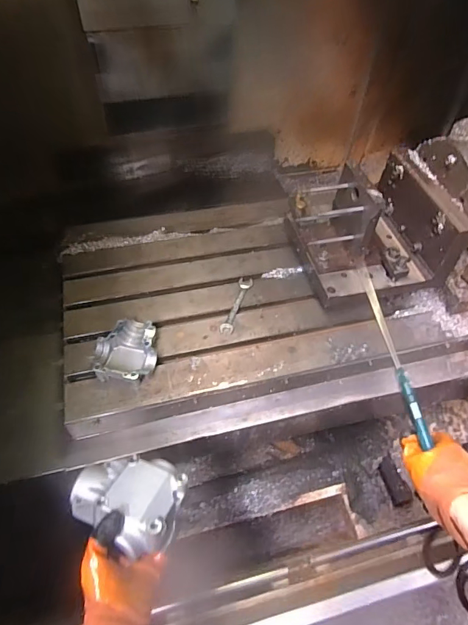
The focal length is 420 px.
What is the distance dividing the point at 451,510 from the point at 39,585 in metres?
1.12

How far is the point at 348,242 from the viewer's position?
998 mm

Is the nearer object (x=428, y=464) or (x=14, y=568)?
(x=428, y=464)

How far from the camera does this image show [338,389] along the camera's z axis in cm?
103.8

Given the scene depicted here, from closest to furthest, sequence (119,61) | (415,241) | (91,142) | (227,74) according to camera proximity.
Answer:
(415,241) < (119,61) < (227,74) < (91,142)

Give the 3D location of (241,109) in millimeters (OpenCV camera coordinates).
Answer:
(31, -913, 1896)

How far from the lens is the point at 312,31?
5.647ft

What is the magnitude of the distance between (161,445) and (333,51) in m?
1.78

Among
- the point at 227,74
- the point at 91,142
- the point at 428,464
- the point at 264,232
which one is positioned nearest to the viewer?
the point at 428,464

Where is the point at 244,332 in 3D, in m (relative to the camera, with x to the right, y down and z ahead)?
(0.025, 0.048, 1.019)

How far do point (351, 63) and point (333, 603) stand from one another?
202.3 cm

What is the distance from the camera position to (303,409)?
40.03 inches

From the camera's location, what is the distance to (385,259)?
0.96m

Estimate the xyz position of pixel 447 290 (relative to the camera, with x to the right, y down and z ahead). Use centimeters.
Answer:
(53.4, -5.5, 105.9)

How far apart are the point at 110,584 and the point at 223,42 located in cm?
176.9

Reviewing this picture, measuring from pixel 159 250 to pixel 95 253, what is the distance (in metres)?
0.17

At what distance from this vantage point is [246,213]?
1320 mm

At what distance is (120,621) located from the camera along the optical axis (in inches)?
19.16

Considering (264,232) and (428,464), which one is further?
(264,232)

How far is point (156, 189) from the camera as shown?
1.91 m

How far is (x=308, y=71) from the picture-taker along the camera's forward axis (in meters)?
1.87

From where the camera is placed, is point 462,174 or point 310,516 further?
point 310,516

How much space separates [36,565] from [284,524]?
2.584 feet
